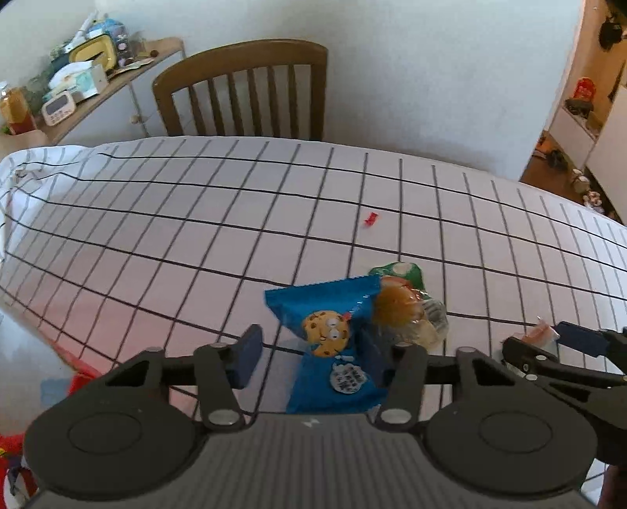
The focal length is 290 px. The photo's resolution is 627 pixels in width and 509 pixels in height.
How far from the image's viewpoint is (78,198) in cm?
28.3

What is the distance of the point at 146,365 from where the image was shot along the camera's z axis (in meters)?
0.081

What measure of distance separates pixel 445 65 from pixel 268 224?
84.1 cm

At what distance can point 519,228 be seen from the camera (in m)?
0.246

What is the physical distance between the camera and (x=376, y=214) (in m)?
0.247

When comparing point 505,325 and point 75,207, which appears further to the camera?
point 75,207

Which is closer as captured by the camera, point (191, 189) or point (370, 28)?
point (191, 189)

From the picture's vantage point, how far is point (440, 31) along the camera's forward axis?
0.591 meters

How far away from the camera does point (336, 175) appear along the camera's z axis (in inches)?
11.15

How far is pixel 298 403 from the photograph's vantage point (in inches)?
5.94

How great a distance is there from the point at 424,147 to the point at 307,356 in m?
1.001

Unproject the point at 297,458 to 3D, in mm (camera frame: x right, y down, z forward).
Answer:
(-2, 38, 47)

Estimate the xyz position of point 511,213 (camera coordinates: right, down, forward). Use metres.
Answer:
(0.214, -0.050, 0.257)

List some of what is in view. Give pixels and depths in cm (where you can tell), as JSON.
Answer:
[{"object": "blue cookie packet", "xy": [329, 337], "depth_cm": 14.4}, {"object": "wooden chair", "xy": [251, 90], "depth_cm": 68.5}, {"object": "cluttered side cabinet", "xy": [78, 94]}, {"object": "tablecloth", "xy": [196, 235], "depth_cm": 24.1}, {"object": "small red scrap", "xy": [370, 218], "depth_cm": 24.7}]

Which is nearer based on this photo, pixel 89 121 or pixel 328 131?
pixel 89 121

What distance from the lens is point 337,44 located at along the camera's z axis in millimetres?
694

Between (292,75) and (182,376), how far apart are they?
789 millimetres

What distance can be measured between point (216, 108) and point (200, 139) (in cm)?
44.3
